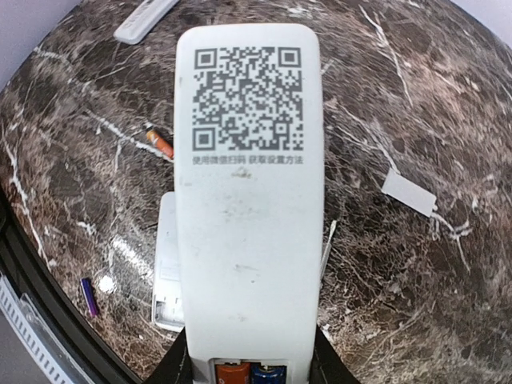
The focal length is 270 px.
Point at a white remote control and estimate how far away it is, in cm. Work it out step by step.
Location: (247, 184)
Endpoints: (175, 203), (323, 203)
Size in the image = 323 − 175 = 148 px
Actual size ≈ 3.4 cm
Depth = focal length × actual size ÷ size in the image = 270 × 3.4 ÷ 148 = 6.2 cm
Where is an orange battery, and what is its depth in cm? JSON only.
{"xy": [236, 373], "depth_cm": 6.6}
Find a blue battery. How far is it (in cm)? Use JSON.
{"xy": [272, 373], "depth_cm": 6.7}
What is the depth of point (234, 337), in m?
0.064
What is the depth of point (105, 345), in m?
0.242
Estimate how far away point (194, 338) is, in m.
0.065
